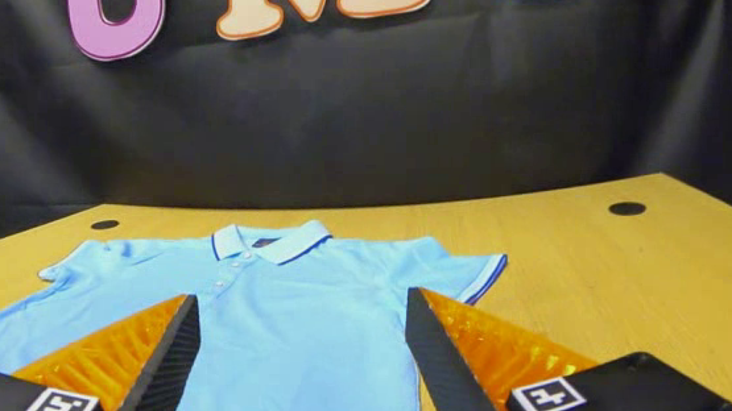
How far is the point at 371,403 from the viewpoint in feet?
0.867

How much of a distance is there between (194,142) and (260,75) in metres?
0.189

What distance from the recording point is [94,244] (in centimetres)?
52.9

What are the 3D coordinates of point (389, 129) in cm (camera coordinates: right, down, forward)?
(4.0, -13.8, 67.7)

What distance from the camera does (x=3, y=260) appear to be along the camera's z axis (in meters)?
0.448

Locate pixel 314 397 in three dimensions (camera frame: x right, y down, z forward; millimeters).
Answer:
(-30, 161, 275)

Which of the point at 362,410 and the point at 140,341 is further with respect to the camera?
the point at 362,410

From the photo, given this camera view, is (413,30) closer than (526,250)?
No

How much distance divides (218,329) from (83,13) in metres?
0.716

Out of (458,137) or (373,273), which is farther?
(458,137)

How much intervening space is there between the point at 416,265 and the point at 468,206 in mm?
217

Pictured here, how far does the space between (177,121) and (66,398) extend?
2.339ft

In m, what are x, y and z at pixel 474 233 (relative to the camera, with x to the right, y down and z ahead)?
(0.143, 0.047, 0.547)

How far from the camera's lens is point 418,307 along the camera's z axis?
15.7 centimetres

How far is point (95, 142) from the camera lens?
0.706 meters

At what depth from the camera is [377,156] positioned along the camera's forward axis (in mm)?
696

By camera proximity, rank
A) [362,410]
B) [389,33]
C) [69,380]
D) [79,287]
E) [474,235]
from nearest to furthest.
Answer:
[69,380] → [362,410] → [79,287] → [474,235] → [389,33]

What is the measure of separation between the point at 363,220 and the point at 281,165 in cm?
18.6

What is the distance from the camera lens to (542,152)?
0.670 meters

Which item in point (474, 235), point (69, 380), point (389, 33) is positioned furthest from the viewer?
point (389, 33)

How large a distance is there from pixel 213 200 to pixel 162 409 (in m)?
0.706

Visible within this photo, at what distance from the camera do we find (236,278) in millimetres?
462

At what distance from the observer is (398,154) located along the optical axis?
0.693 meters
